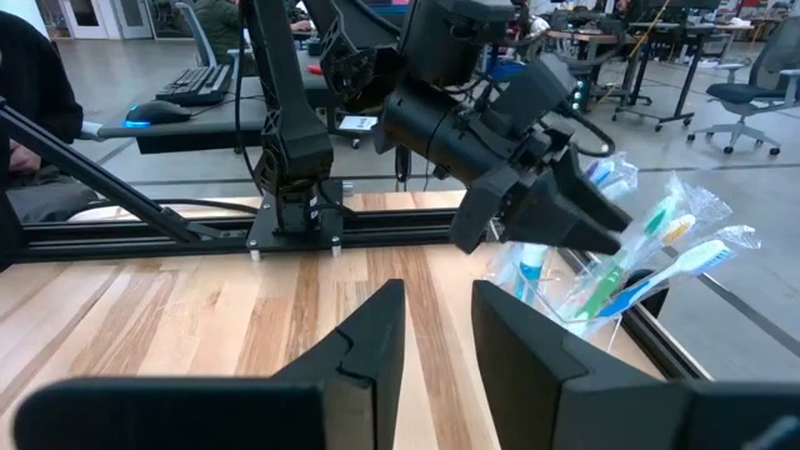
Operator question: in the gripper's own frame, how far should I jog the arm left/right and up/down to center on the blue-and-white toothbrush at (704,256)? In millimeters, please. In the gripper's frame, pointing the fingers straight at the blue-and-white toothbrush at (704,256) calls for a shift of 195 mm to the right and 60 mm down.
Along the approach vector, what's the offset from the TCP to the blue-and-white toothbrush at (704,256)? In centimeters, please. Around 15.3 cm to go.
